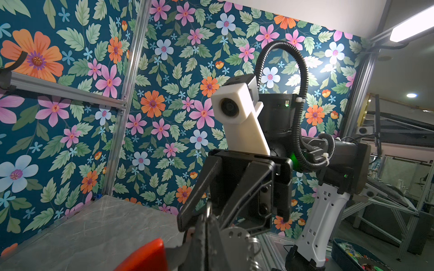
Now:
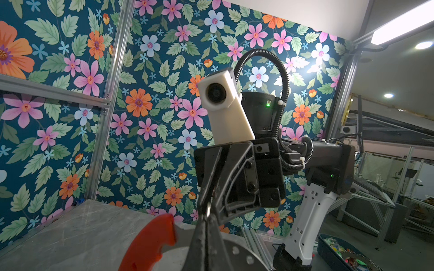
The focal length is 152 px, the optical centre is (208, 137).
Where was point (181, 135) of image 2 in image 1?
[192, 135]
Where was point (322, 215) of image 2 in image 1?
[335, 216]
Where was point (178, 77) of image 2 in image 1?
[190, 79]
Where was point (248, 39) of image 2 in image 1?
[260, 40]
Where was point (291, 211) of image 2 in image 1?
[303, 214]
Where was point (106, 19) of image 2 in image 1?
[124, 25]
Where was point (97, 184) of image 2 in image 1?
[113, 181]
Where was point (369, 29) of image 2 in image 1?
[388, 26]
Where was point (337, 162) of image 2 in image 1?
[352, 162]
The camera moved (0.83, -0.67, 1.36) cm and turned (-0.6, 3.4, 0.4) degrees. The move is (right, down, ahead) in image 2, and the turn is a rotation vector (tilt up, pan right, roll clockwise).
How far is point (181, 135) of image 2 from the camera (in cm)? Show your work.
In image 1: (192, 135)
Lens distortion: small
Corrected for the turn = (192, 135) rotated by (0.6, -3.4, -0.4) degrees = (183, 134)
Parallax in x = 183 − 181 = 2 px, too small to triangulate
Depth by eye ≈ 70.7 cm
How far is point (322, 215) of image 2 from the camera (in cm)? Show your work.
In image 1: (335, 216)
Lens distortion: small, but non-square pixels can throw off triangulation
Depth by eye ≈ 40.8 cm
